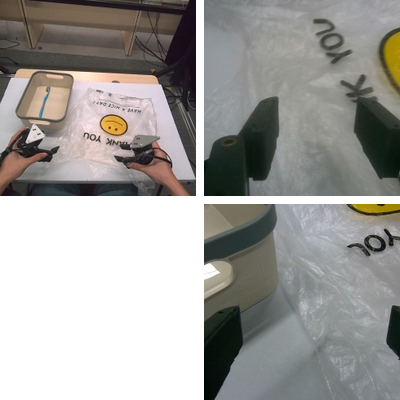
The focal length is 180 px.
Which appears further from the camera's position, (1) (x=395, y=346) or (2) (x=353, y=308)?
(2) (x=353, y=308)

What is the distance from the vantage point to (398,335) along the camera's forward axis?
3.50 inches

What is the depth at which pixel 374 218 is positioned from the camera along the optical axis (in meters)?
0.261

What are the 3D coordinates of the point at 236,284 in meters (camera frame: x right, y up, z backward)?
(-0.053, 0.014, -0.142)

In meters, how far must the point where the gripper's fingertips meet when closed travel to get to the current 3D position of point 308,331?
0.058

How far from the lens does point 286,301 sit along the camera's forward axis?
0.187 m

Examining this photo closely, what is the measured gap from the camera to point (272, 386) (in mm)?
142

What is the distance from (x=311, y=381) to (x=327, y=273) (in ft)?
0.388

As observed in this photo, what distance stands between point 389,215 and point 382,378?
0.235 meters

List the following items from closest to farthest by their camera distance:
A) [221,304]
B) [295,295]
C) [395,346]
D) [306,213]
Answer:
[395,346] → [221,304] → [295,295] → [306,213]

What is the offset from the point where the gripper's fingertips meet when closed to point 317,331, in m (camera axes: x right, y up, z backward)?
(0.005, -0.020, -0.054)

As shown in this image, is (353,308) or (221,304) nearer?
(221,304)

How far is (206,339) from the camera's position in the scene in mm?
64

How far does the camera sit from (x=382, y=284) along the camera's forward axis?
0.196m

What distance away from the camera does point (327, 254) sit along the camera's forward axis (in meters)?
0.225

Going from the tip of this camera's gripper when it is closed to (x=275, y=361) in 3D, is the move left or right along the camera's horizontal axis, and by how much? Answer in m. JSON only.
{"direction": "left", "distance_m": 0.032}

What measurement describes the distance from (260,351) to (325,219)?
0.213m

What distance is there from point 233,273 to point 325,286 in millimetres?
101

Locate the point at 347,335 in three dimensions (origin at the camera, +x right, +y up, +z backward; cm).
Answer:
(4.2, -3.1, -16.4)

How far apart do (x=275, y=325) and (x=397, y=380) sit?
0.375 feet

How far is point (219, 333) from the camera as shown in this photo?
0.071m

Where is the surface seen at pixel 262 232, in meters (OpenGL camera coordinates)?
(-0.028, 0.049, -0.123)

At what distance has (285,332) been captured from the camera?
168mm

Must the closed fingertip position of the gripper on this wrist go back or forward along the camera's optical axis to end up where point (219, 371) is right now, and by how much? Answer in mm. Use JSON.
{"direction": "back", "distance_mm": 42}

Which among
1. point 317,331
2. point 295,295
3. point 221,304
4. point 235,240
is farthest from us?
point 295,295

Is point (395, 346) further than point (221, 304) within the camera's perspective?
No

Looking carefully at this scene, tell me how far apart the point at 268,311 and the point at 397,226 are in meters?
0.216
